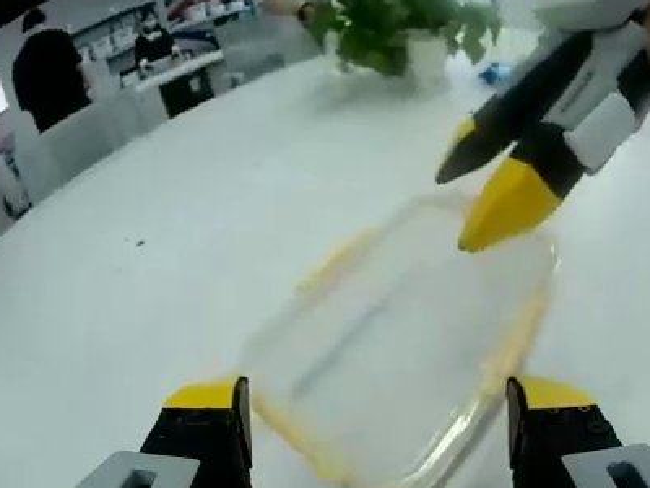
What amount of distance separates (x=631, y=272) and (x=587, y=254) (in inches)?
1.78

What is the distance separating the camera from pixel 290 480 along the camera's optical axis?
0.554 feet

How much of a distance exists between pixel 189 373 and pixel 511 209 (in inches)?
9.73

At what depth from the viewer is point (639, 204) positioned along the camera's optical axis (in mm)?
253

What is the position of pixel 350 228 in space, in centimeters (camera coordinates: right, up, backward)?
(2.4, 1.5, -33.5)

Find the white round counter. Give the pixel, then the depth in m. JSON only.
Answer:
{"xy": [140, 267], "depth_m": 0.367}

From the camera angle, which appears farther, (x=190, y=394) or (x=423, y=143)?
(x=423, y=143)

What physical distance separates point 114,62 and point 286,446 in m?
4.721

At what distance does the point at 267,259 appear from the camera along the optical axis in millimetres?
327

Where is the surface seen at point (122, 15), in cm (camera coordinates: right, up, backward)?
(-268.0, 269.9, -304.6)

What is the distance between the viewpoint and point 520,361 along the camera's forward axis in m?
0.188

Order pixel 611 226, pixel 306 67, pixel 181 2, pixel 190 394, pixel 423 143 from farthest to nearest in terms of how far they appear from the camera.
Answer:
pixel 181 2 > pixel 306 67 > pixel 423 143 > pixel 611 226 > pixel 190 394

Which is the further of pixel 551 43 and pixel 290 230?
pixel 290 230

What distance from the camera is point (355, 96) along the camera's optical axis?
0.678 meters

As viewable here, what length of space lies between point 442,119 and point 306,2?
103.5 cm

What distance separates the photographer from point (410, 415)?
0.605ft

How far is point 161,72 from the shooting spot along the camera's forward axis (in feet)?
10.382

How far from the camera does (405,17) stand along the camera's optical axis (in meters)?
0.489
